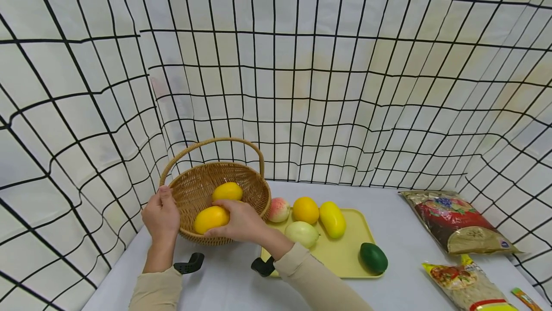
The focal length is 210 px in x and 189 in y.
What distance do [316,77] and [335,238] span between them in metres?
0.484

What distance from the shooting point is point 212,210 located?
18.29 inches

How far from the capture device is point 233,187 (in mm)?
616

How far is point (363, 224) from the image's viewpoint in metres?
0.613

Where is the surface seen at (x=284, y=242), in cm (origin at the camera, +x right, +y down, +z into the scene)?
(-0.1, 17.6, 38.1)

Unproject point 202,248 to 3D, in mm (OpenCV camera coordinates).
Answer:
(-208, 260, 528)

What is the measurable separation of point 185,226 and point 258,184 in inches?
8.81

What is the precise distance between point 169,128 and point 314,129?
0.442 metres

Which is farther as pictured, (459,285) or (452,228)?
(452,228)

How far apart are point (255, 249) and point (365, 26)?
26.07 inches

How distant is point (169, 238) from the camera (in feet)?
1.344

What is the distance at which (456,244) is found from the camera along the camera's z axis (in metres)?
0.558

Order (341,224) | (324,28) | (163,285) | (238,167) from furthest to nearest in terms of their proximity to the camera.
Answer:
(238,167) > (341,224) > (324,28) > (163,285)

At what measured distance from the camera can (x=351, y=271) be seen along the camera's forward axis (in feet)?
1.665

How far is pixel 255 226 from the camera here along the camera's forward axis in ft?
1.300

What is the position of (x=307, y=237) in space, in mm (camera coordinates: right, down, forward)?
(54, 225, 518)

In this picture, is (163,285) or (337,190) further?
(337,190)

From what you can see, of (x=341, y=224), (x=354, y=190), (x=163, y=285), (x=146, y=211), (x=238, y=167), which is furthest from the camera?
(x=354, y=190)

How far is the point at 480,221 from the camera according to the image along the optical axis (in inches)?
24.19

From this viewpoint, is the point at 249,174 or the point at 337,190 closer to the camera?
the point at 249,174

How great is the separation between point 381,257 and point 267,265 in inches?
11.08

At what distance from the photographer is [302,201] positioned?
606mm

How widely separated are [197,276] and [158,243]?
14.5 centimetres
